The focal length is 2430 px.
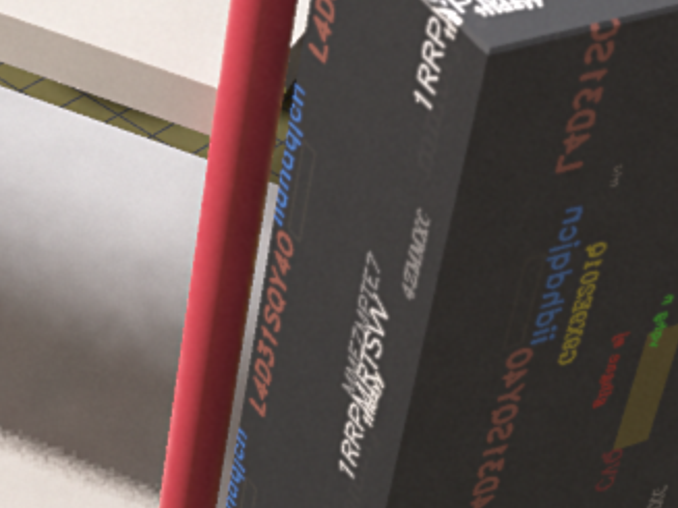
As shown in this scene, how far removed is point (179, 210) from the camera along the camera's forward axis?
799 millimetres

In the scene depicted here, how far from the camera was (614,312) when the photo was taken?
478 millimetres

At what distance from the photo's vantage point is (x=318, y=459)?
496 mm

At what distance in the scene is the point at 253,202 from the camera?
548 mm

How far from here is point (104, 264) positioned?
77.1 centimetres

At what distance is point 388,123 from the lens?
44.4cm

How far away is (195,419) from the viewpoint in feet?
1.927
